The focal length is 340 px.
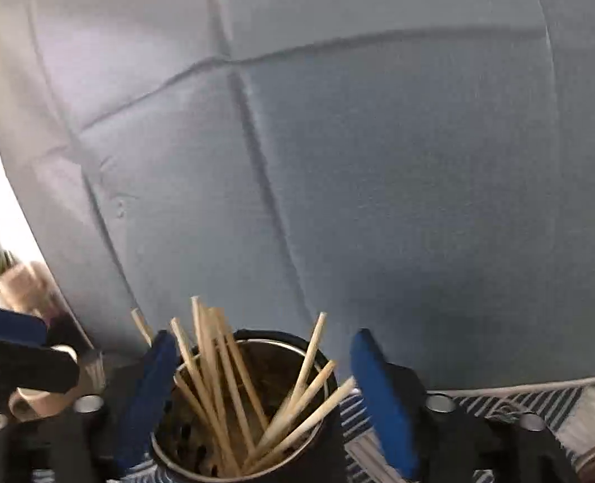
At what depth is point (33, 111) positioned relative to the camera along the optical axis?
0.876 ft

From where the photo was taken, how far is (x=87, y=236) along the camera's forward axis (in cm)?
33.0

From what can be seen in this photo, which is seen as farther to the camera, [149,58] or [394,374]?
[149,58]

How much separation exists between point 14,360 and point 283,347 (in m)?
0.144

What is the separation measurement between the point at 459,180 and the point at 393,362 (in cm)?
17.3

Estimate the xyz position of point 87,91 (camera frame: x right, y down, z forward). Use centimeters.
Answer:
(-17.9, -13.5, 23.9)

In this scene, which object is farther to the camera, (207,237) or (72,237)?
(72,237)

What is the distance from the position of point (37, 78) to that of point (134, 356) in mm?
381

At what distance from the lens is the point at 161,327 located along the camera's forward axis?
36.5cm

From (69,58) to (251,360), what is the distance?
298 millimetres

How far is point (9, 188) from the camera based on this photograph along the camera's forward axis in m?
0.348

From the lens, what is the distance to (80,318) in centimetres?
43.1

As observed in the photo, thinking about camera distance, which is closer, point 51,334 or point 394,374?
point 394,374

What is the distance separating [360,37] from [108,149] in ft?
0.745

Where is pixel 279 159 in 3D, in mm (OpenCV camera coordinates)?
(-12, -55, 227)

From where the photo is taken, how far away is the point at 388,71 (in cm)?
18.0

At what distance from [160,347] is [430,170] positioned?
181 mm

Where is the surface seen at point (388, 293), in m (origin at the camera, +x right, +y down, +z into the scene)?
(0.070, 0.039, 0.255)

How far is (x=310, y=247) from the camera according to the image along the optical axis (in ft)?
0.836

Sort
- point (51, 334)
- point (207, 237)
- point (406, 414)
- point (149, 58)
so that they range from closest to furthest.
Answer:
point (406, 414) < point (149, 58) < point (207, 237) < point (51, 334)

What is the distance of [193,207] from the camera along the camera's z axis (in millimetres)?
267

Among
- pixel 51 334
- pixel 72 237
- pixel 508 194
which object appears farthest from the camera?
pixel 51 334

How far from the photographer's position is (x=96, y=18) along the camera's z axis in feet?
0.666
